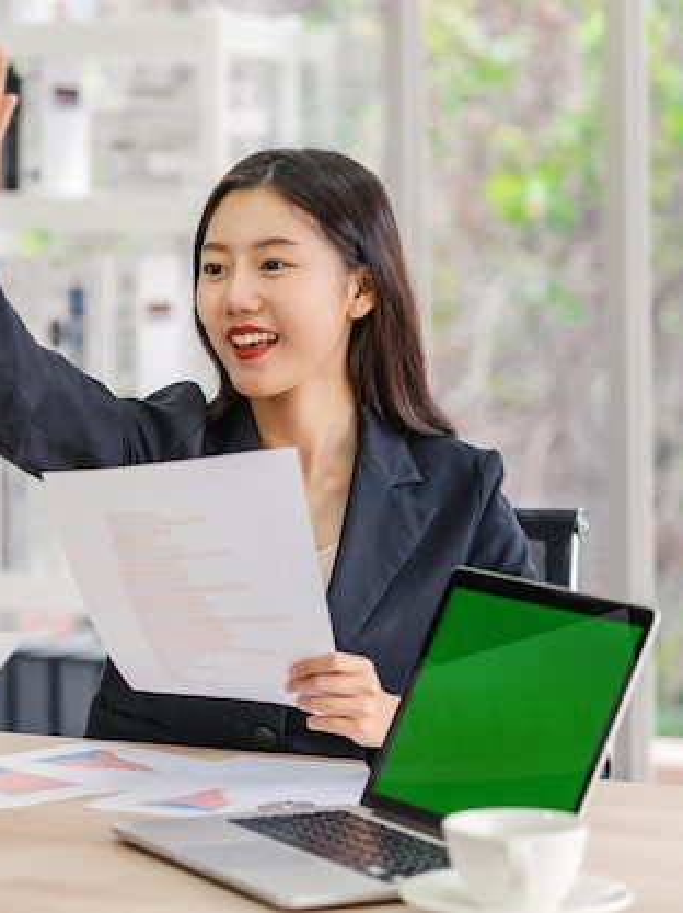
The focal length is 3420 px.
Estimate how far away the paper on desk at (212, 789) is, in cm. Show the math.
Edge pixels: (90, 803), (365, 784)
Actual size ≈ 22.4 cm
Size in pixels = √((365 − 90)² + (803 − 784)²) = 276 px
Distance from the camera = focal length × actual size ÷ size in pixels = 3420 × 22.4 ÷ 276 = 277.6 cm
